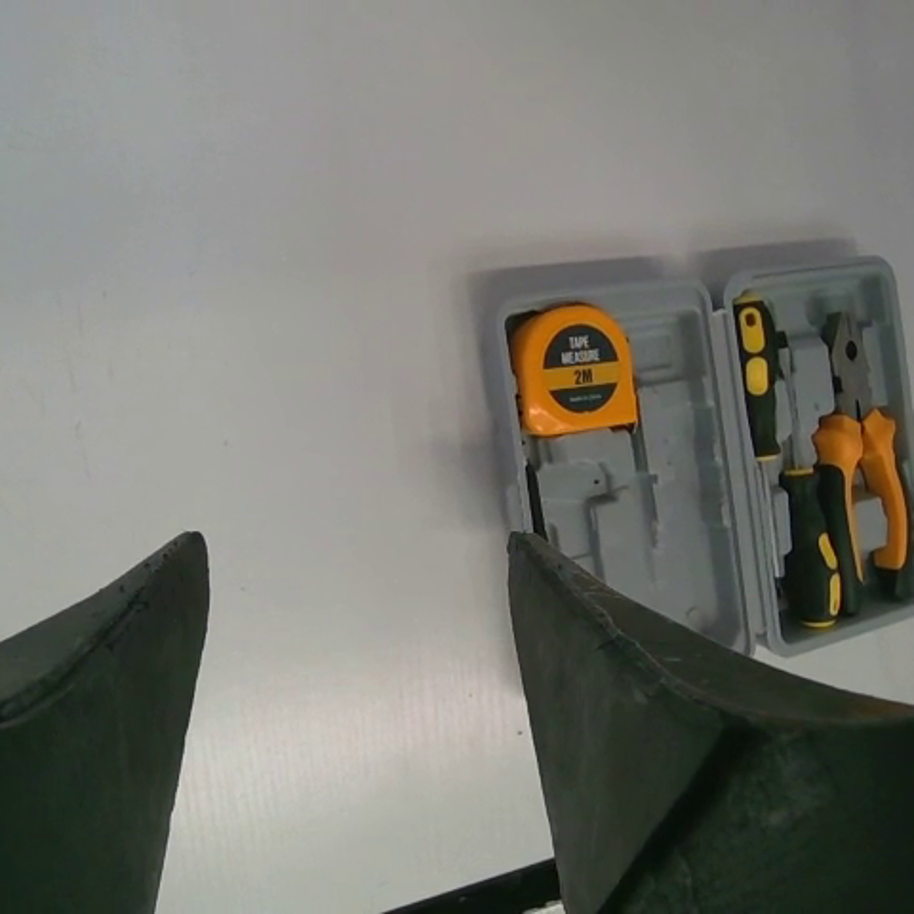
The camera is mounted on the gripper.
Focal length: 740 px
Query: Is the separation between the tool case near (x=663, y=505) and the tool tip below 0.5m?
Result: yes
